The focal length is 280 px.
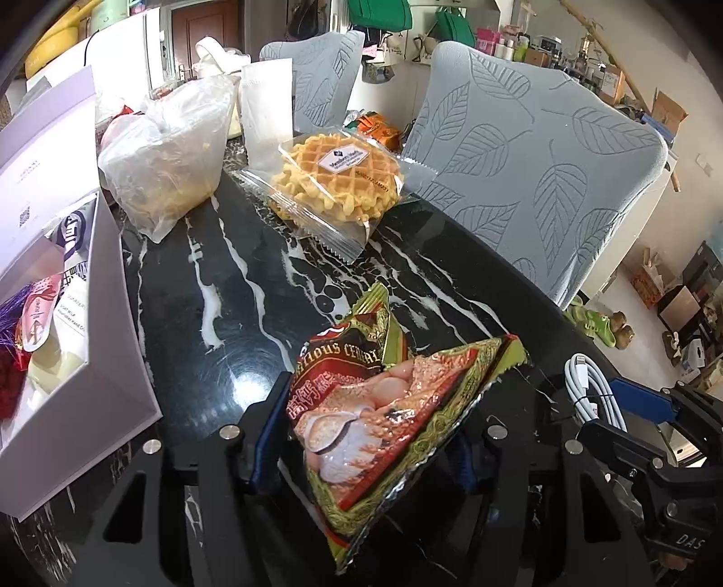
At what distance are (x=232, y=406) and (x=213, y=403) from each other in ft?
0.036

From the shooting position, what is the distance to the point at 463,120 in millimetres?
377

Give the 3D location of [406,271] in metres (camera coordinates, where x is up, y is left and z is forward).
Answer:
(0.023, -0.032, 0.184)

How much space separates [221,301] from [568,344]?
23.6 cm

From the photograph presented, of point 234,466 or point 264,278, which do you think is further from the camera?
point 264,278

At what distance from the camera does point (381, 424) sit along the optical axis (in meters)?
0.066

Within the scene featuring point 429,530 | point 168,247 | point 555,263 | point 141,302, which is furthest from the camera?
point 555,263

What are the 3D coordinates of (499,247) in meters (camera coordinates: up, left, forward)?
(0.091, -0.218, 0.389)

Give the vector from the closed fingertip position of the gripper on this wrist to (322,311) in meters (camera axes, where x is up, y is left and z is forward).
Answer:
(0.031, 0.021, 0.029)

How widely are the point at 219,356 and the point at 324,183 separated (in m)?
0.121

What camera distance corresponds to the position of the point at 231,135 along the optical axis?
1.134ft

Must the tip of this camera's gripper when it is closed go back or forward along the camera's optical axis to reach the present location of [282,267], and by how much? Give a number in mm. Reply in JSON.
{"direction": "forward", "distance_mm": 49}

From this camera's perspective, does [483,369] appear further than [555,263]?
No

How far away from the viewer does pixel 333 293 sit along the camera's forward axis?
0.168 m

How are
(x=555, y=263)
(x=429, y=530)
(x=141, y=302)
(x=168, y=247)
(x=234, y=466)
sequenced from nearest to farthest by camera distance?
(x=234, y=466)
(x=429, y=530)
(x=141, y=302)
(x=168, y=247)
(x=555, y=263)

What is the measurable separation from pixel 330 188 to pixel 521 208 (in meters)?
0.334

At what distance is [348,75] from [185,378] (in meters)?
0.561

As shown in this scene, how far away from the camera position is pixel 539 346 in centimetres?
15.2

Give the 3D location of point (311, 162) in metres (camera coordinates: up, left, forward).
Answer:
(0.096, 0.032, 0.166)

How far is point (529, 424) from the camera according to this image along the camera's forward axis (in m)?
0.120

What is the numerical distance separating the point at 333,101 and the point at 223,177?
32.1 centimetres

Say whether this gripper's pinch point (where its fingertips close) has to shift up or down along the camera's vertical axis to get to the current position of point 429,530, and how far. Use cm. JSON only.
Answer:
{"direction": "down", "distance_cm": 6.3}

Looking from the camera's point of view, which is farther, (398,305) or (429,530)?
(398,305)

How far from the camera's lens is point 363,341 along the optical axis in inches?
4.29

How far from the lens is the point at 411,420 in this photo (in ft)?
0.209

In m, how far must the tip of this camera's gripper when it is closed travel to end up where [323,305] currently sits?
0.051

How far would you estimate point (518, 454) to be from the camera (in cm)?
6.2
